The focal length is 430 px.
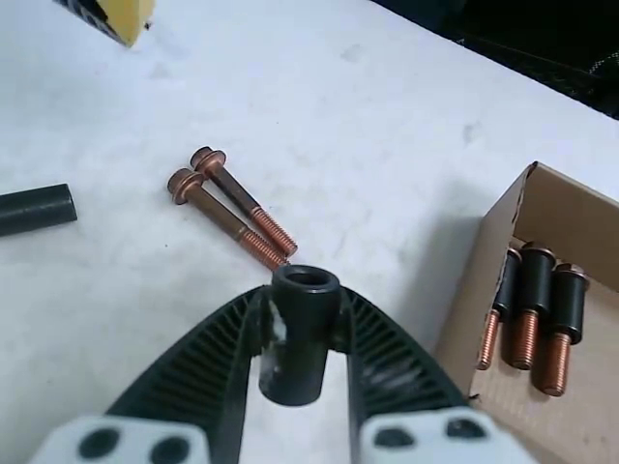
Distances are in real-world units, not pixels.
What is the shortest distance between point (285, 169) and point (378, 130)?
0.083 m

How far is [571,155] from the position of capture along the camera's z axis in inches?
13.51

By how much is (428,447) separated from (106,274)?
169mm

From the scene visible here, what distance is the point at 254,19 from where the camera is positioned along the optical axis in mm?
352

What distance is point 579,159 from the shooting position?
0.343 metres

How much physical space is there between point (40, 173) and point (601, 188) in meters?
0.366

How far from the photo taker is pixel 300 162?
26.8 cm

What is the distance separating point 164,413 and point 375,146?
0.791 feet

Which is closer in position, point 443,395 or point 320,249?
point 443,395

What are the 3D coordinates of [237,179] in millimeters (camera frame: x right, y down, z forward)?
(-46, -30, 248)

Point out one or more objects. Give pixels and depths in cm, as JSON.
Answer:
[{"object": "sleeve", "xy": [301, 338], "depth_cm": 12.0}]

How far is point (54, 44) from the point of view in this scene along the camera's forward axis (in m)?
0.280

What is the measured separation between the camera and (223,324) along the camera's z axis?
0.113 meters

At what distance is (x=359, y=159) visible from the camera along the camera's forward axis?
28.2 centimetres

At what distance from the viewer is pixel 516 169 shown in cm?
31.5

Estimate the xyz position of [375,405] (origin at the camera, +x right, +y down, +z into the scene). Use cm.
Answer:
(1.1, 3.4, 8.5)

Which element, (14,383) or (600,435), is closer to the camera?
(14,383)

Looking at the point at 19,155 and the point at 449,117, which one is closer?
the point at 19,155
